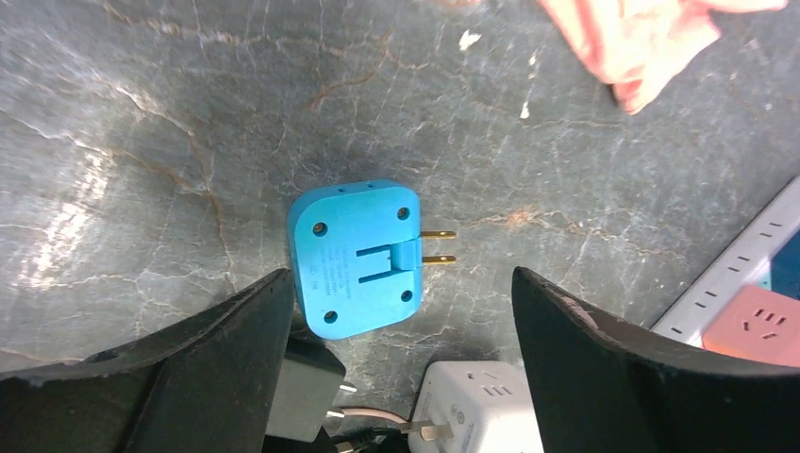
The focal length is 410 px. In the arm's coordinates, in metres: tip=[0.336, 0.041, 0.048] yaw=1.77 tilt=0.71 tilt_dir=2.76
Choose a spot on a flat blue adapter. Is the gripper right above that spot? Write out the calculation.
Flat blue adapter: pixel (354, 257)
Spot straight below the gripper: (373, 254)
Gap right in the image ≈ -0.008 m
Gap up in the image ≈ 0.001 m
Image right, in the arm's axes = (cos(yaw), sin(yaw)) = (cos(1.77), sin(1.77)) = (-0.198, 0.980)
Image up, in the arm's axes = (-sin(yaw), cos(yaw)) = (-0.980, -0.198)
Move = gap right × image right + gap up × image up = -0.008 × (-0.198, 0.980) + 0.001 × (-0.980, -0.198) = (0.001, -0.008) m
Goal = tip + move = (0.336, 0.041) + (0.001, -0.008) = (0.337, 0.033) m
Length of the move = √(0.001² + (-0.008)²) = 0.008 m
Lined up (within 0.02 m)? 0.008 < 0.02, so yes
